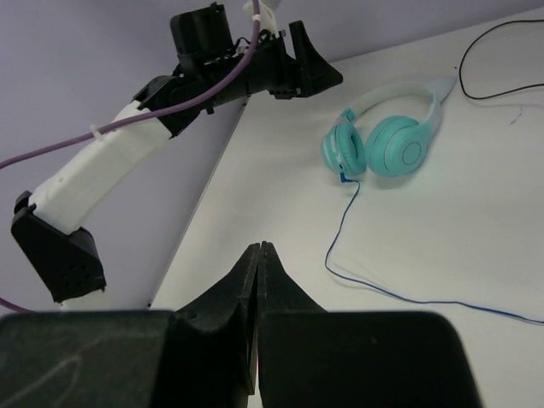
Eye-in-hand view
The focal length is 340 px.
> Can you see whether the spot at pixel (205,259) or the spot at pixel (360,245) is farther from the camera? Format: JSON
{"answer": "spot at pixel (205,259)"}
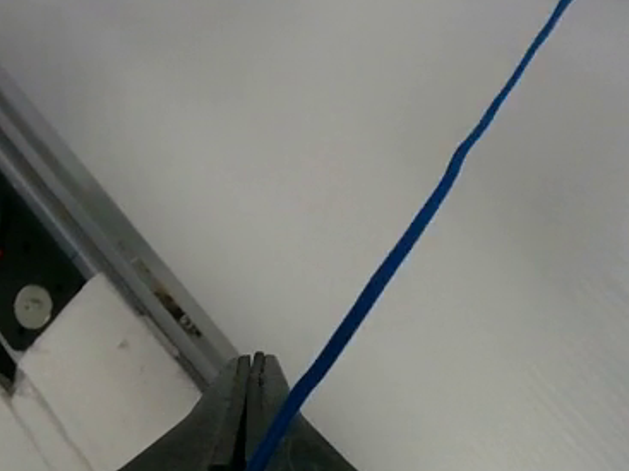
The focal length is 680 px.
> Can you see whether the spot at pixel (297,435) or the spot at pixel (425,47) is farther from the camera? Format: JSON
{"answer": "spot at pixel (425,47)"}
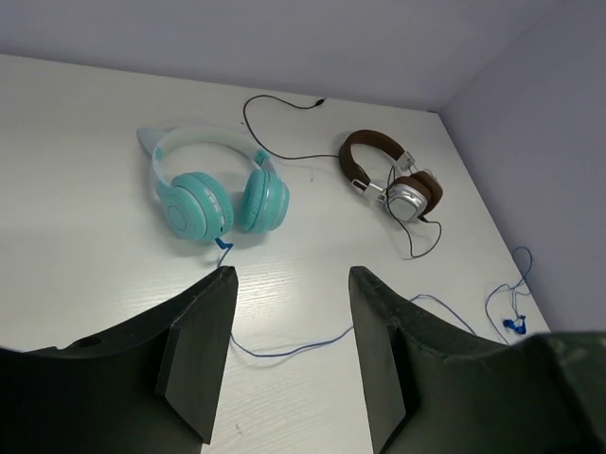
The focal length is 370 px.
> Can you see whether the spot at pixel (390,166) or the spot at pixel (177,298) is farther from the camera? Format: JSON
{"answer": "spot at pixel (390,166)"}
